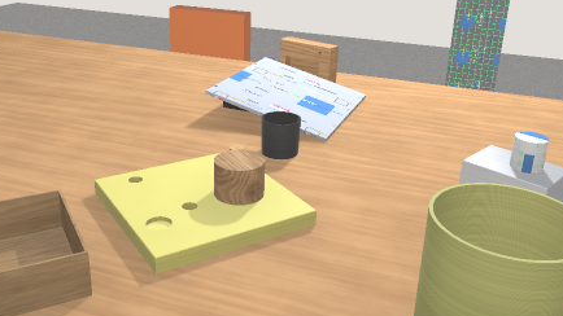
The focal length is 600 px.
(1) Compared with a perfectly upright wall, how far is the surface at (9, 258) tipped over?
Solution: 90 deg
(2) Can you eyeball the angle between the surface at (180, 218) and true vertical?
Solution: 90 deg
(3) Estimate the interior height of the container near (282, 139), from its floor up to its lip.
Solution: 0.031 m
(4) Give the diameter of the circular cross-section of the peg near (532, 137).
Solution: 0.023 m
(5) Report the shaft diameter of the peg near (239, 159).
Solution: 0.039 m
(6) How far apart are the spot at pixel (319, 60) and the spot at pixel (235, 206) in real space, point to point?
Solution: 0.366 m
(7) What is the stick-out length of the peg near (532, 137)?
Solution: 0.024 m
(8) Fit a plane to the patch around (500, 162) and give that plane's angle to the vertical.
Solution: 90 deg
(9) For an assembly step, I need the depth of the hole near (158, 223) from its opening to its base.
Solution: 0.004 m
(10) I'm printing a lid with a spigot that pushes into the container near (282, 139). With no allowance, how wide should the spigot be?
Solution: 0.035 m
